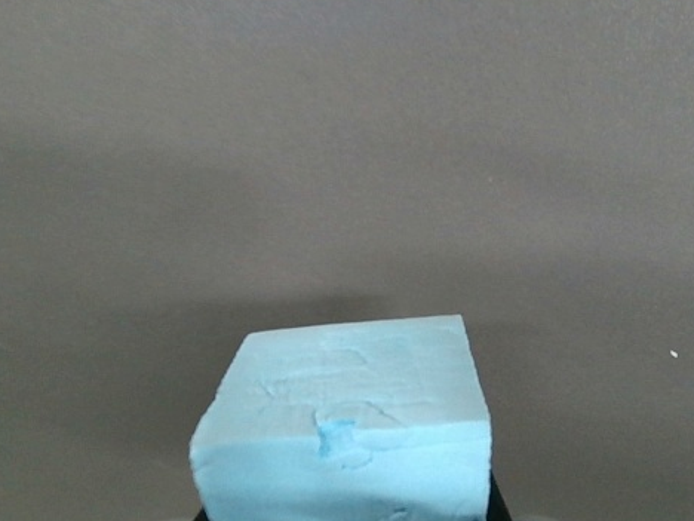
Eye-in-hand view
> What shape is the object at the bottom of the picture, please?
It is a boxy block with flat faces and fairly straight edges.
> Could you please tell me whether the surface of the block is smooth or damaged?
Dented and creased
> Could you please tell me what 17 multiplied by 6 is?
17 multiplied by 6 is 102.
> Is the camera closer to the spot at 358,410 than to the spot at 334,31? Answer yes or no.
Yes.
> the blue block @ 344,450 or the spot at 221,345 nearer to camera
The blue block @ 344,450.
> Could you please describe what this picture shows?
A light blue block with a dented, creased surface is seen close up at the bottom of the view, against a plain grey-brown surface.
